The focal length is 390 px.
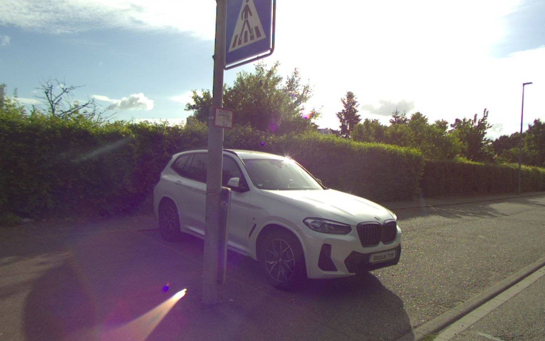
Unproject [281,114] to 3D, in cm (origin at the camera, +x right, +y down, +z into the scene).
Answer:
(29, -196, 1441)

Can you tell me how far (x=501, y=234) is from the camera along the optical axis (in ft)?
33.9

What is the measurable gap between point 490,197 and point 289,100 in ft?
51.1

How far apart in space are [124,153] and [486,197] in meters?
23.5

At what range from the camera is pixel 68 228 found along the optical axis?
6.92 m

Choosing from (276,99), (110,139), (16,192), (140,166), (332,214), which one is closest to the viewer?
(332,214)

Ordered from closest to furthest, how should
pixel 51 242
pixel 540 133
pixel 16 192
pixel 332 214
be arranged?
pixel 332 214 < pixel 51 242 < pixel 16 192 < pixel 540 133

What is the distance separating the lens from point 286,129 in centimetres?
1735

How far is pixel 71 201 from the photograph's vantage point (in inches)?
310

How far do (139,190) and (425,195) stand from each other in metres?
17.2

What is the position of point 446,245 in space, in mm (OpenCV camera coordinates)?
(3563, 1495, 8400)

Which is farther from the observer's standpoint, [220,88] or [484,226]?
[484,226]

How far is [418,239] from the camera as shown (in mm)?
8799

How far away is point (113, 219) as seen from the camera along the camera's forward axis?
8.15m

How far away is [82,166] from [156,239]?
2658 millimetres

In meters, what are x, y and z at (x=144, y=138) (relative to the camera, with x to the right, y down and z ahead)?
(-3.11, -0.76, 9.18)

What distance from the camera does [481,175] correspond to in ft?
90.4

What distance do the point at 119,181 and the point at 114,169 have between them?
0.30 metres

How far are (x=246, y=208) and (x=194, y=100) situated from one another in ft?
35.9

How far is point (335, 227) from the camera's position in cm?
466

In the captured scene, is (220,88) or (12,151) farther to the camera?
(12,151)

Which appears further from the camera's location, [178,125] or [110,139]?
[178,125]

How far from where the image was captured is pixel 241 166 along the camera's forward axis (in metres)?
5.69
